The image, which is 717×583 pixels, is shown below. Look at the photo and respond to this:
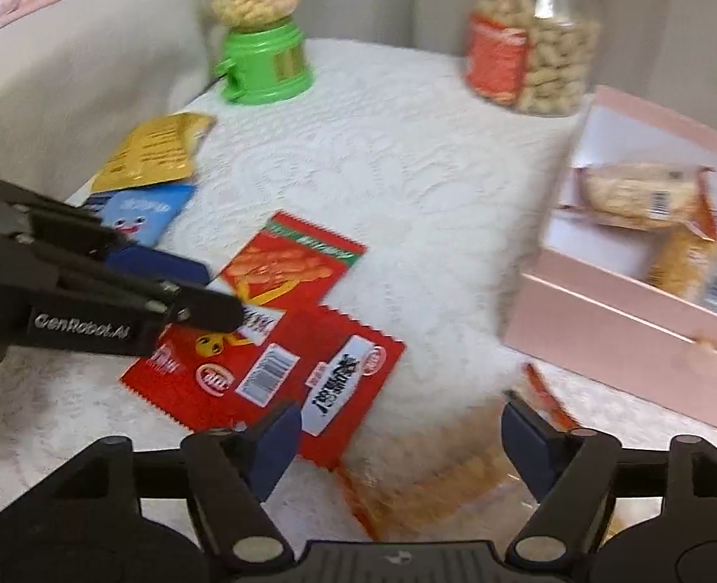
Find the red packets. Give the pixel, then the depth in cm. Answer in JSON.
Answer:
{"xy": [291, 375], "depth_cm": 22.5}

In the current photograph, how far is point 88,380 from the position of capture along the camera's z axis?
8.97 inches

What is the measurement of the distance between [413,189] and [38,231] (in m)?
0.233

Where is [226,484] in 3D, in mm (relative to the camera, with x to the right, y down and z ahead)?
(-23, 32, 73)

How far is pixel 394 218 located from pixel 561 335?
0.136 metres

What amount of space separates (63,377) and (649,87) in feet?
1.808

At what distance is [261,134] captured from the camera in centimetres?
37.2

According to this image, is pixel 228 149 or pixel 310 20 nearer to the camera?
pixel 228 149

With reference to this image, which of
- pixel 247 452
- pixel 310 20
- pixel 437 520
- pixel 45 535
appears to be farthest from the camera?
pixel 310 20

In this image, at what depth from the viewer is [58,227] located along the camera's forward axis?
189 mm

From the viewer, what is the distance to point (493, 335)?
23.9 centimetres

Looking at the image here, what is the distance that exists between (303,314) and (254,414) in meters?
0.060

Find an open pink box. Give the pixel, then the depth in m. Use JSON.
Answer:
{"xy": [651, 337], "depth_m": 0.177}

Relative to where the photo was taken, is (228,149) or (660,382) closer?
(660,382)

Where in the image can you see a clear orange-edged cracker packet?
[426,491]

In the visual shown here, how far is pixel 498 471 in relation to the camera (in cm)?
19.2

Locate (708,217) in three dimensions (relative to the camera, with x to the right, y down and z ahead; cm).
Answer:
(21.1, -4.6, 23.1)

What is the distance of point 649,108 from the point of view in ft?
0.899

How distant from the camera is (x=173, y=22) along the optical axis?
0.364 meters

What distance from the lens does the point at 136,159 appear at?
32.3 centimetres
